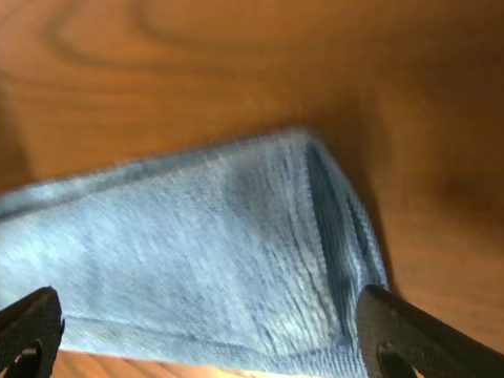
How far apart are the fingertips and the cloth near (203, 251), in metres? 0.075 metres
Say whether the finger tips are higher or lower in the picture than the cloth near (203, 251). lower
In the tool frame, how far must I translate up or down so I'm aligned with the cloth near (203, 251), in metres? down 0.029 metres
